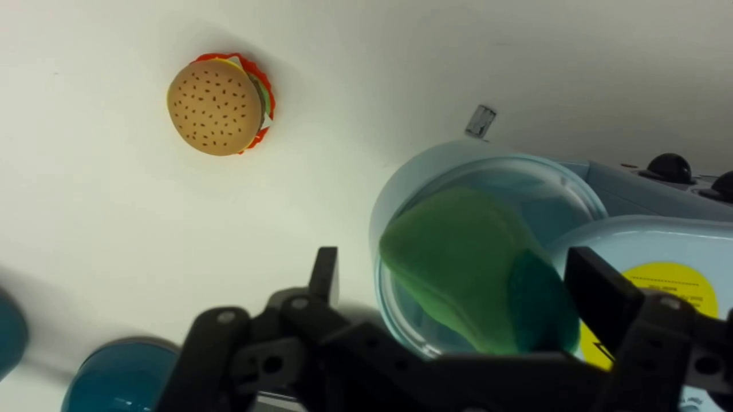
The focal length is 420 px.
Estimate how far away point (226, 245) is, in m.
0.386
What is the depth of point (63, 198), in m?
0.363
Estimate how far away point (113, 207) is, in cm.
36.8
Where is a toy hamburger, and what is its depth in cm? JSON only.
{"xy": [220, 92], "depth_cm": 29.1}
